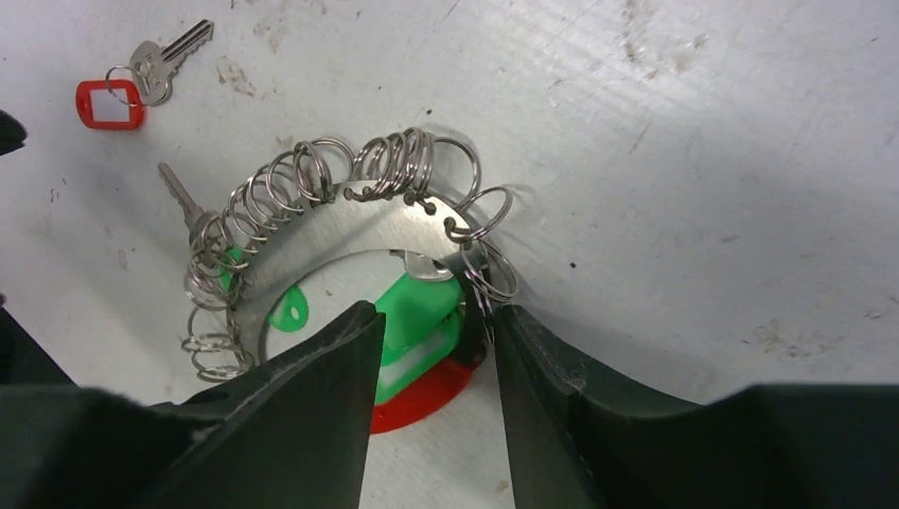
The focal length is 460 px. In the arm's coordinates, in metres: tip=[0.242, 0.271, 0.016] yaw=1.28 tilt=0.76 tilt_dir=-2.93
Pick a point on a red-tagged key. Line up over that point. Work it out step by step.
Red-tagged key: pixel (110, 111)
Going straight down, the gripper lands at: (443, 305)
Error right in the picture ≈ -0.173 m
Error up in the picture ≈ 0.068 m
Picture right, in the arm's axes = (cos(yaw), sin(yaw)) = (cos(1.28), sin(1.28)) = (0.287, 0.958)
Picture up, in the arm's axes = (-sin(yaw), cos(yaw)) = (-0.958, 0.287)
Move = error right × picture right + error up × picture up = -0.173 × (0.287, 0.958) + 0.068 × (-0.958, 0.287) = (-0.115, -0.146) m
Goal = tip + move = (0.242, 0.271) + (-0.115, -0.146) = (0.127, 0.125) m
Length of the move = √((-0.115)² + (-0.146)²) = 0.186 m
Lined up already (within 0.02 m)? 0.186 ≥ 0.02, so no
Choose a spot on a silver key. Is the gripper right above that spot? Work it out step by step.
Silver key: pixel (154, 60)
Going straight down, the gripper lands at: (443, 305)
Error right in the picture ≈ -0.138 m
Error up in the picture ≈ 0.088 m
Picture right, in the arm's axes = (cos(yaw), sin(yaw)) = (cos(1.28), sin(1.28)) = (0.287, 0.958)
Picture up, in the arm's axes = (-sin(yaw), cos(yaw)) = (-0.958, 0.287)
Move = error right × picture right + error up × picture up = -0.138 × (0.287, 0.958) + 0.088 × (-0.958, 0.287) = (-0.124, -0.107) m
Goal = tip + move = (0.242, 0.271) + (-0.124, -0.107) = (0.118, 0.164) m
Length of the move = √((-0.124)² + (-0.107)²) = 0.164 m
Lined up (within 0.02 m)? 0.164 ≥ 0.02, so no
